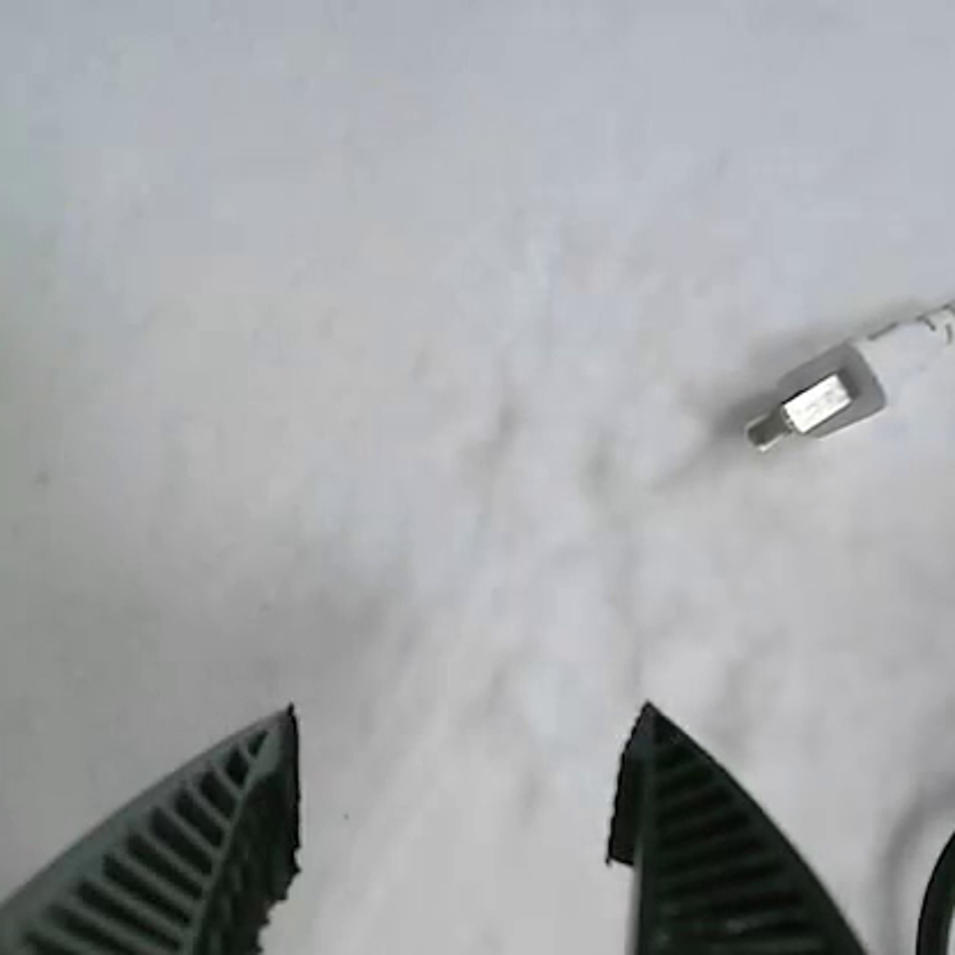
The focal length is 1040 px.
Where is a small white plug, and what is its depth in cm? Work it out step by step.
Pixel: (834, 389)
Opposite edges: (852, 343), (884, 407)
Apparent size = √((884 - 852)² + (407 - 343)²) = 72 px
True size ≈ 1.1 cm
Distance = focal length × true size / apparent size = 1040 × 1.1 / 72 = 15.9 cm
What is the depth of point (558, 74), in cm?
20.0
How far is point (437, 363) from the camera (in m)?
0.184
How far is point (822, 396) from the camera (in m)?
0.165
